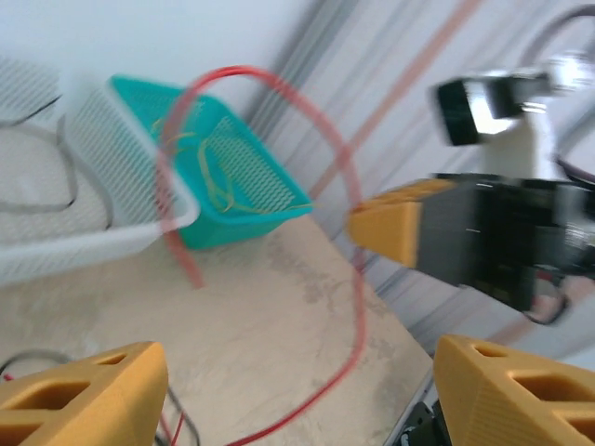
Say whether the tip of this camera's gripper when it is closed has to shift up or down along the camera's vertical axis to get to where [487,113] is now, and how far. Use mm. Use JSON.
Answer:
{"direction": "up", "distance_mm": 94}

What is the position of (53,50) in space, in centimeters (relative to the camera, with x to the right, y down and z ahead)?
(-40.9, -28.9, 61.0)

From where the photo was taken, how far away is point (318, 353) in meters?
0.57

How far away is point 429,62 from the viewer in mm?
759

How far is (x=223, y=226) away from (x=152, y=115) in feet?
1.08

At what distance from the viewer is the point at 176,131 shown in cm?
76.2

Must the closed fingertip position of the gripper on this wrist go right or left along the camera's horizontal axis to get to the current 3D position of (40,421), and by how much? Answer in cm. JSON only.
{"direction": "left", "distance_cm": 4.2}

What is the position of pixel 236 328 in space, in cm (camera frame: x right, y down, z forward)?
(-8.1, 15.3, 51.4)

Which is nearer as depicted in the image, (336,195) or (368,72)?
(368,72)

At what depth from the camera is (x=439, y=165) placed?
771mm

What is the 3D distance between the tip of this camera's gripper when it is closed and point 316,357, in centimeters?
50.6

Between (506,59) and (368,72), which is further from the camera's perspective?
(368,72)

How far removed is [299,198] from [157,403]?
61.4 centimetres

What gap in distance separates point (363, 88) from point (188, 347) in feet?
2.23

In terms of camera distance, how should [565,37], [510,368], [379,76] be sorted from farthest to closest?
[379,76] > [565,37] > [510,368]

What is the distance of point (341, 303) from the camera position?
0.70 m

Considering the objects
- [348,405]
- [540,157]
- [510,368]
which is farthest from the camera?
[348,405]

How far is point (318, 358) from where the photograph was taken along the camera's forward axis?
56.6 cm

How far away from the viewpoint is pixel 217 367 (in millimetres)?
454

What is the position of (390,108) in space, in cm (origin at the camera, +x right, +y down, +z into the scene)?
(21.8, -25.4, 81.8)

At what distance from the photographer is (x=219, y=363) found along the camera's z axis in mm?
459

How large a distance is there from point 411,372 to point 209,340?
408 mm

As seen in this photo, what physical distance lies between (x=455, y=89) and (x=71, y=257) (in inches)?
15.54

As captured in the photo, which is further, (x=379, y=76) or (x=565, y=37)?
(x=379, y=76)

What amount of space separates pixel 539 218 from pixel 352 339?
1.679 ft

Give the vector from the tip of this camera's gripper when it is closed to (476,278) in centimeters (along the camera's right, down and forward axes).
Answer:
(10.3, -0.2, 11.0)

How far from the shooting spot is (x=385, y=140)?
831 millimetres
